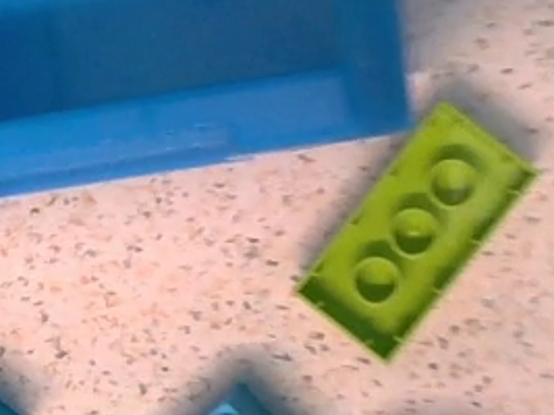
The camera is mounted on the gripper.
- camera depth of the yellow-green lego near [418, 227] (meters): 0.21
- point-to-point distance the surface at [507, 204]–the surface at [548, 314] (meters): 0.04
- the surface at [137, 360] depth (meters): 0.24
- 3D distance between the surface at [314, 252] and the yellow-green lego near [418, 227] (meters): 0.03
